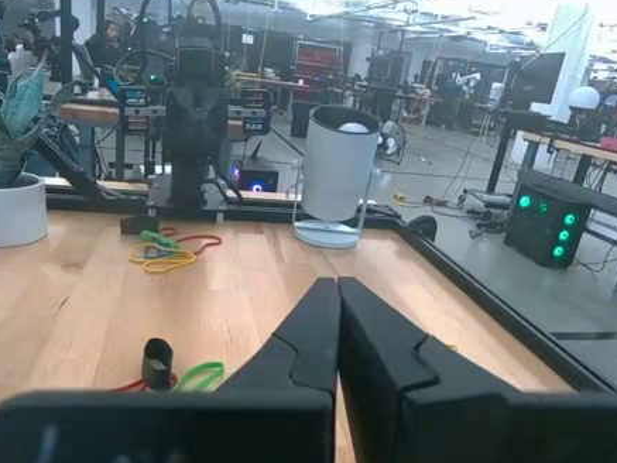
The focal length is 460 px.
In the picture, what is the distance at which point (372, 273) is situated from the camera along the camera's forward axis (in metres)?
0.64

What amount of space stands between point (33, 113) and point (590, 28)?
406.1 cm

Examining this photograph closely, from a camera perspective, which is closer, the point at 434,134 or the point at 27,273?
the point at 27,273

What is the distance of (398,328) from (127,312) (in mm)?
418

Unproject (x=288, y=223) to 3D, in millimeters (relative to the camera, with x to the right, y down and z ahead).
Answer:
(-34, -13, 777)

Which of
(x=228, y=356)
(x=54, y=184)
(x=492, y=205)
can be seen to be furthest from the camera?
(x=492, y=205)

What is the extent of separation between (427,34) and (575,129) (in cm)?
166.5

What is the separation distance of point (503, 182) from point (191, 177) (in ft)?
13.76

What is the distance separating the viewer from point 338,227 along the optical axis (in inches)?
28.59

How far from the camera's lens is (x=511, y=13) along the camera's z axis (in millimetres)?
4201

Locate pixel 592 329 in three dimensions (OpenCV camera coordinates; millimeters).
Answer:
(1542, 534, 2561)

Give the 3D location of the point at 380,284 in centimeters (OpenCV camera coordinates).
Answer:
(9.4, 6.9, 60.8)

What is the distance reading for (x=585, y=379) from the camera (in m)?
0.44

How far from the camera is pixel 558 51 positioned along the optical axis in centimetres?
355.2

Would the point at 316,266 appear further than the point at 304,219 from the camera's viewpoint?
No

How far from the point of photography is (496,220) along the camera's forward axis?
4037 mm

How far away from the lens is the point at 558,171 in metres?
3.99

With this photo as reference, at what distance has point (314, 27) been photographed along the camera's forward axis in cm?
411.3

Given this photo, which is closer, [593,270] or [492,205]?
[593,270]

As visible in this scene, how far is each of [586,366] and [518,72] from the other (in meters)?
3.75

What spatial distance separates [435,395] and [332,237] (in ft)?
2.11

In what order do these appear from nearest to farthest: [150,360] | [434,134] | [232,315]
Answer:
[150,360]
[232,315]
[434,134]

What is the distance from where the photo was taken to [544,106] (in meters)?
3.56
